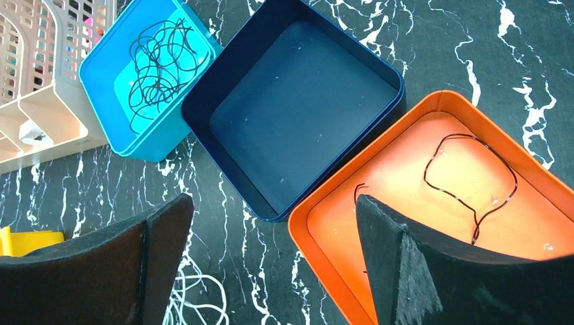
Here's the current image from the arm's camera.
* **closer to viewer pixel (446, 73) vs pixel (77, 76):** Pixel (446, 73).
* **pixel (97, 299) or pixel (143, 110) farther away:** Pixel (143, 110).
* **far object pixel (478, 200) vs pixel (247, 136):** Pixel (247, 136).
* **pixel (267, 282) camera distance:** 13 inches.
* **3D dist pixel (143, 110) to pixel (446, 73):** 16 inches.
